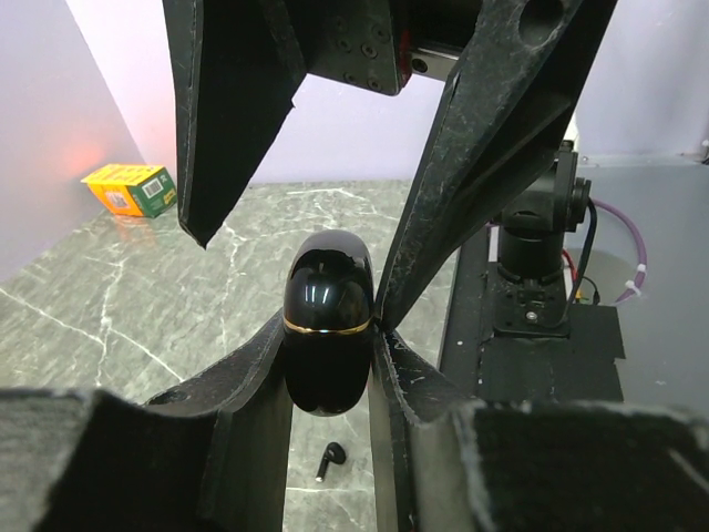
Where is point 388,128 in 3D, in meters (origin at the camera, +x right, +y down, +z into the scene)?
(0.059, -0.235, 0.723)

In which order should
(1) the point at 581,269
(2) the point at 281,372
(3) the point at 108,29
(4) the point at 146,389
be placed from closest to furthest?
(2) the point at 281,372 → (1) the point at 581,269 → (4) the point at 146,389 → (3) the point at 108,29

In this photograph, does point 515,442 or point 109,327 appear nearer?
point 515,442

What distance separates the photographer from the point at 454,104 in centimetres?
9.1

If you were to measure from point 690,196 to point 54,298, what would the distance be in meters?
0.88

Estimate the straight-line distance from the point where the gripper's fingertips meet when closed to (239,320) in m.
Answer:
0.39

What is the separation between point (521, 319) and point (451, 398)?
0.38 meters

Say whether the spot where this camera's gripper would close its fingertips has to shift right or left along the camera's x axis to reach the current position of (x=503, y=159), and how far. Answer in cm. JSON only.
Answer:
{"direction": "right", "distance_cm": 4.4}

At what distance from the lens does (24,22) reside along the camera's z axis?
0.69 meters

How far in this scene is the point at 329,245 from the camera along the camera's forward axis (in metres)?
0.12

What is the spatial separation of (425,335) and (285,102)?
1.090ft

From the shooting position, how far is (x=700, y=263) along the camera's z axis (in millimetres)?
453

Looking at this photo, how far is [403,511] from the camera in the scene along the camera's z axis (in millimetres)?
67

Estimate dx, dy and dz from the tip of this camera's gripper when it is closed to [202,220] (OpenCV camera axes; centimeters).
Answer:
(-4.2, -3.3, -1.1)

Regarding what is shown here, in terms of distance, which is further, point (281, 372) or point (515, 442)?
point (281, 372)

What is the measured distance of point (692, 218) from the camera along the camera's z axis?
0.51 metres

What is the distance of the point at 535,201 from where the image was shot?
1.259 feet

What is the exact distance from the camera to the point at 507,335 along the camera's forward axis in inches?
16.55

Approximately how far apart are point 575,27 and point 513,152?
0.03 m

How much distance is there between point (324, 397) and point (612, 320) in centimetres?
39.5

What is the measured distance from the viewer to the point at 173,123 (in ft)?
2.77

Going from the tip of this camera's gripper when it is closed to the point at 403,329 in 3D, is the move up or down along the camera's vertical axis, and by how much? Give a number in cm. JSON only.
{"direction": "down", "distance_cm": 4.6}

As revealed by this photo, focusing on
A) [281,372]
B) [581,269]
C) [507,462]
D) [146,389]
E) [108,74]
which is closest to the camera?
[507,462]

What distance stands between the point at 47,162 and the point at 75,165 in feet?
0.17

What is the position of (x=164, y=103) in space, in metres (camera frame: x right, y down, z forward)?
(-0.359, -0.314, 0.818)

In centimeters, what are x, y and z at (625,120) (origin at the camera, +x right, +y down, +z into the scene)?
(39.3, -21.4, 61.9)

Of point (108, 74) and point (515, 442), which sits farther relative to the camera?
point (108, 74)
